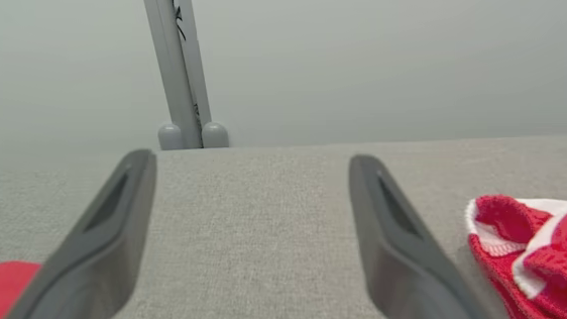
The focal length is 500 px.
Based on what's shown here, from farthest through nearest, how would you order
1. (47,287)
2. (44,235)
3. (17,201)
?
1. (17,201)
2. (44,235)
3. (47,287)

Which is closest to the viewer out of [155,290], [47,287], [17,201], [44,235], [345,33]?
[47,287]

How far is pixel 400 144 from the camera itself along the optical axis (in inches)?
16.92

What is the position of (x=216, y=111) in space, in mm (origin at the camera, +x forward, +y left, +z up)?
(737, 101, 73)

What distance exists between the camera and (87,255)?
0.252 ft

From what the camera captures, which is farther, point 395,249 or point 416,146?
point 416,146

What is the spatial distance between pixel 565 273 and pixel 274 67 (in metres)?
0.522

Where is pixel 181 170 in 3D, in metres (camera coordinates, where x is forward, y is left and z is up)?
(0.414, 0.086, -0.008)

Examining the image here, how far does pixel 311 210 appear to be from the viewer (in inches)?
13.48

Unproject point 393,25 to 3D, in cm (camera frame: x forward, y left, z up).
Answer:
(63.7, -14.1, 17.3)

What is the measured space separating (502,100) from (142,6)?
50.3 centimetres

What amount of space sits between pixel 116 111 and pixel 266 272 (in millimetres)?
542

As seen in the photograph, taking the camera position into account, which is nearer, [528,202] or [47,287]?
[47,287]

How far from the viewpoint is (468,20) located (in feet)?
2.046

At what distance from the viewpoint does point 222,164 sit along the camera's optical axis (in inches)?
16.58

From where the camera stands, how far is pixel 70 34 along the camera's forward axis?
69.3cm

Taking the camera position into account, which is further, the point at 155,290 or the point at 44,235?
the point at 44,235

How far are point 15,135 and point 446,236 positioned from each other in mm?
736

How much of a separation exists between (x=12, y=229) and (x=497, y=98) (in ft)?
1.956

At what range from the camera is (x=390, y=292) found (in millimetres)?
83

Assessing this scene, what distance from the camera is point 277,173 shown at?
15.67 inches

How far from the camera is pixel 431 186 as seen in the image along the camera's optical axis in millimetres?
362
